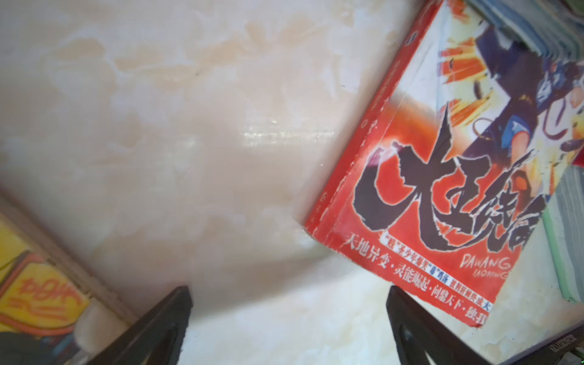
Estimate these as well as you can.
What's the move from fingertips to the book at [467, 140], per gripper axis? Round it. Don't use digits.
Four inches to the right, two inches up and two inches forward

